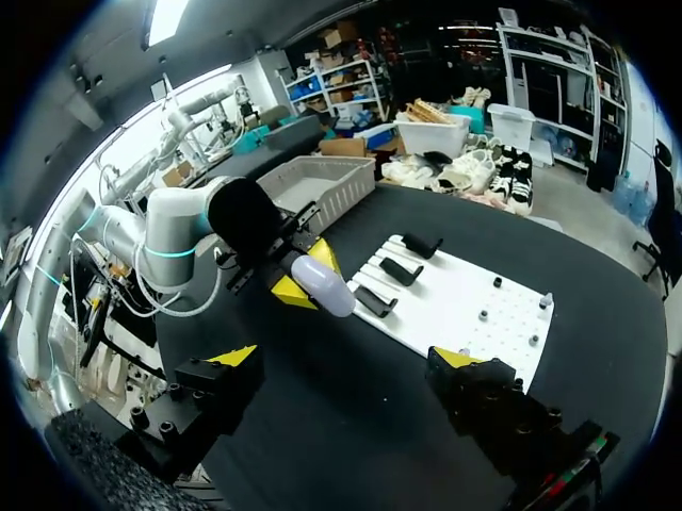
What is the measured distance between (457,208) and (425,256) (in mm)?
173

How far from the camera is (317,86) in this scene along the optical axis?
3.157 metres

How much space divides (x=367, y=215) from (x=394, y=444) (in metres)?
0.423

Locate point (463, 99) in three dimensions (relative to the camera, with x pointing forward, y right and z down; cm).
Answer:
(102.1, 77.2, -110.8)

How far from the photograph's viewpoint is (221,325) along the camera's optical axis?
0.378 m

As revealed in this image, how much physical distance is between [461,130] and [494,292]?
108.8cm

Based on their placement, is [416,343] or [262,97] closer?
[416,343]

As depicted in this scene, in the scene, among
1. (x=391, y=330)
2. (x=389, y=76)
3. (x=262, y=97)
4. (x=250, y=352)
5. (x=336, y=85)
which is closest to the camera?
(x=250, y=352)

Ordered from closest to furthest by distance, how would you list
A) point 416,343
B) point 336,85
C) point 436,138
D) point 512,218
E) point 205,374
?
point 205,374 < point 416,343 < point 512,218 < point 436,138 < point 336,85

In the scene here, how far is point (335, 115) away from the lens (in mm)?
3399

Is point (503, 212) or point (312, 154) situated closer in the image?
point (503, 212)

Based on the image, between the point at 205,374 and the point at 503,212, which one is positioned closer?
the point at 205,374

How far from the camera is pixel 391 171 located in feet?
3.336

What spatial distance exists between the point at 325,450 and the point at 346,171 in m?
0.617

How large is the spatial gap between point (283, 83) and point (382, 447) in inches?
218.99

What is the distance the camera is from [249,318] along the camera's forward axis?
36.9 cm

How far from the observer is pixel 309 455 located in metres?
0.197

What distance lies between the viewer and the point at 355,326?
0.305m

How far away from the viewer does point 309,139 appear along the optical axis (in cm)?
129.6

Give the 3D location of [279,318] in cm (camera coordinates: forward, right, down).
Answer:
(35.2, -10.8, 8.5)

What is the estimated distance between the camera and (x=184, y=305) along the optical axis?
1.509 ft

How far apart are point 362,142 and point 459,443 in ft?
5.335

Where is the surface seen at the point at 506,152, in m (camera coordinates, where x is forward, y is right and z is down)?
(0.822, 0.825, -0.589)
